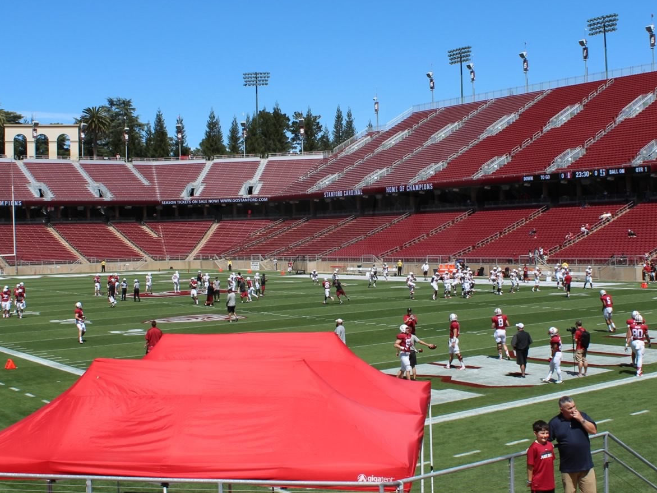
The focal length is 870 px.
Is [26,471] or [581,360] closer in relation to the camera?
[26,471]

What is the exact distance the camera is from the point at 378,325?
3208 cm

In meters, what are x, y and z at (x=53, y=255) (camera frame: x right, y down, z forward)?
(-24.25, 0.76, 77.22)

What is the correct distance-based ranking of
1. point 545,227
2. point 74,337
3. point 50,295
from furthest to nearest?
point 545,227, point 50,295, point 74,337

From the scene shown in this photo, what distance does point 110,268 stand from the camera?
74.6 metres

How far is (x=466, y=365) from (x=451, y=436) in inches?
302

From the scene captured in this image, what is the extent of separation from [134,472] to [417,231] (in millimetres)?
60465

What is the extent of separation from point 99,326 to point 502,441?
72.1ft

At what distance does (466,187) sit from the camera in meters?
71.5

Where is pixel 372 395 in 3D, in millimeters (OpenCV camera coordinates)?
(570, 1908, 11283)

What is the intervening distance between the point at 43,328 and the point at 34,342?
13.9 ft

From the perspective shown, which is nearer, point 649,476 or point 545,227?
point 649,476

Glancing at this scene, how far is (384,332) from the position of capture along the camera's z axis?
98.6ft

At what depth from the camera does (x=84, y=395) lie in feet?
34.2

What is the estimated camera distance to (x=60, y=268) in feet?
240

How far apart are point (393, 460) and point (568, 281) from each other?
109 ft

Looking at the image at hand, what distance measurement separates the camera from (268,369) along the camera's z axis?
10738 millimetres

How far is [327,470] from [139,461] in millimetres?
2066

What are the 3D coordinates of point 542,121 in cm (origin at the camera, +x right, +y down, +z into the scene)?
(1880, -1095, 7527)

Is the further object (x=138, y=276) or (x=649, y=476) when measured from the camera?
(x=138, y=276)

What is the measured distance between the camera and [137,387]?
34.5 feet

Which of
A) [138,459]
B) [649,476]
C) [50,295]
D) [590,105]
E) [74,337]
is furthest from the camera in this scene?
[590,105]

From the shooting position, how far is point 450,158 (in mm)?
76330
